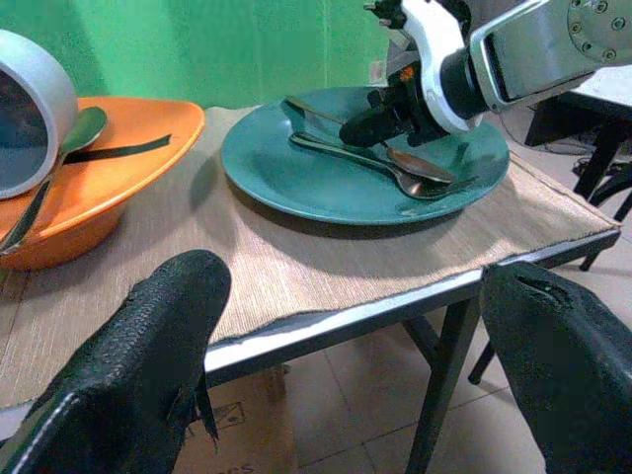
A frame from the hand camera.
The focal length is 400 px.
In this image, the depth of the point at [544, 337] is roughly 0.075 m.
Of the point at [17, 102] and the point at [310, 111], the lower depth value goes to the point at [17, 102].
Looking at the point at [498, 287] and the point at [168, 136], what sits nearer the lens is the point at [498, 287].
The range from the camera to the point at [127, 176] is 0.234 m.
From the lens, the point at [348, 35] is about 0.452 m away.
The estimated distance from the point at [310, 111] to the point at [498, 287] is 0.314 m.
The estimated distance from the point at [168, 136] to the point at [127, 176] is 0.045 m.
